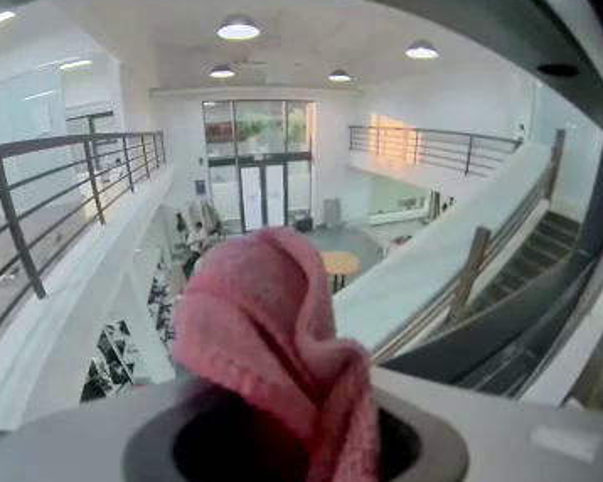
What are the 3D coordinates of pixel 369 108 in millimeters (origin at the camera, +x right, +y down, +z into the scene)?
(2131, -4056, 7180)

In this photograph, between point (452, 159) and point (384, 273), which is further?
point (452, 159)

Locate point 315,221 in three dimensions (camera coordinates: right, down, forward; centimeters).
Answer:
(52.4, -70.6, 913.5)

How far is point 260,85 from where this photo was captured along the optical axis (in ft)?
21.211

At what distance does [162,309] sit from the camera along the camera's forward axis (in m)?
3.621

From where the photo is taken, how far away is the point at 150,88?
5.093 m

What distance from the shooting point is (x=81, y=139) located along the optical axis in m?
1.622

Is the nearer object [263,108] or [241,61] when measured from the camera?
[241,61]

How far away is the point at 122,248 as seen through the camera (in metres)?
1.958

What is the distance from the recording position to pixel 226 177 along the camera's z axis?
7534mm

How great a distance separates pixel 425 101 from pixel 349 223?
5.200 m

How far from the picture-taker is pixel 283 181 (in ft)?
27.424

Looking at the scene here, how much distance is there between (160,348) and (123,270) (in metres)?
1.367

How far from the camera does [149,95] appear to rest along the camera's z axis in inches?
197.99

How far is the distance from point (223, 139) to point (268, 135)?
1.435 meters

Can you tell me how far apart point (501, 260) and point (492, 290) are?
43.7cm

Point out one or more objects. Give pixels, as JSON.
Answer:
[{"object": "red cloth", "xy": [280, 341]}]

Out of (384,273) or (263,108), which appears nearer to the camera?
(384,273)
